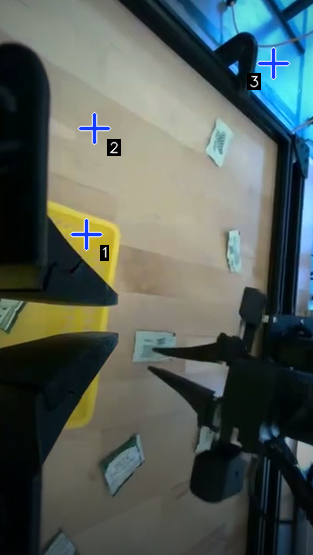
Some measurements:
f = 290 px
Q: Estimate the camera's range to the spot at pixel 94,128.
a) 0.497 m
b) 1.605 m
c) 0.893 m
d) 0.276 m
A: d
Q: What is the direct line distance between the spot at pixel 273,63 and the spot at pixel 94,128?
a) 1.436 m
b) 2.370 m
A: b
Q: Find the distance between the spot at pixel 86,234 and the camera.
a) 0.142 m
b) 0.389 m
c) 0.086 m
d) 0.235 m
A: d
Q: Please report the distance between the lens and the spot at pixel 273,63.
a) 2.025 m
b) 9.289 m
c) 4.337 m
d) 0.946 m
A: a
